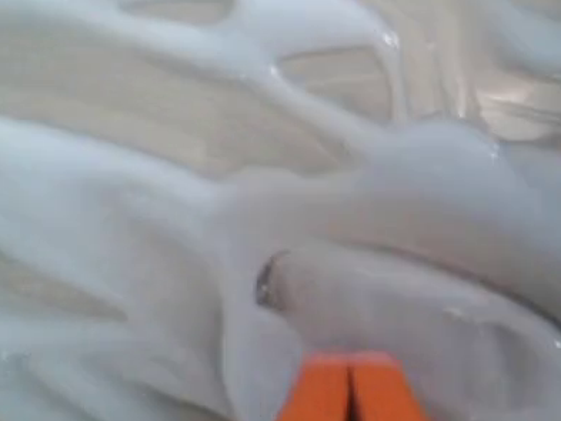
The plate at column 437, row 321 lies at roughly 4.5 in from the camera.
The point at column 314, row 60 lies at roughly 4.4 in from the camera.
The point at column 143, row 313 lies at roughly 4.7 in from the camera.
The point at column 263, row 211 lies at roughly 4.5 in from the camera.
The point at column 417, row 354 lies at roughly 4.5 in from the camera.
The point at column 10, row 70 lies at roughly 4.5 in from the camera.
